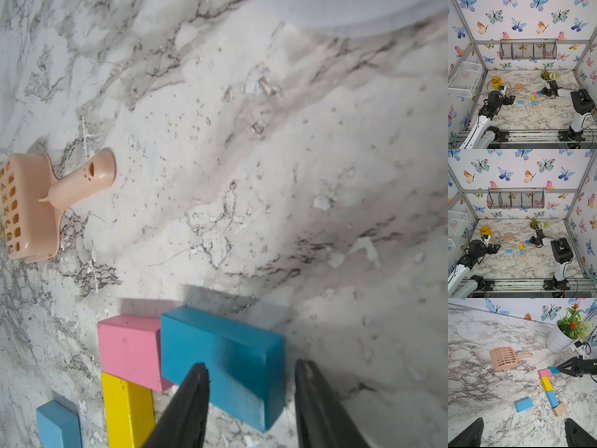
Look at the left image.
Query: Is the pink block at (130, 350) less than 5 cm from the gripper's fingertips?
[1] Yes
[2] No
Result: 2
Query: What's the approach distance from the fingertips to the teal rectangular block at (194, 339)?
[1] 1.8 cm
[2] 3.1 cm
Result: 1
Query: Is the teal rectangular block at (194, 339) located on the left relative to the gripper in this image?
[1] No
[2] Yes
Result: 2
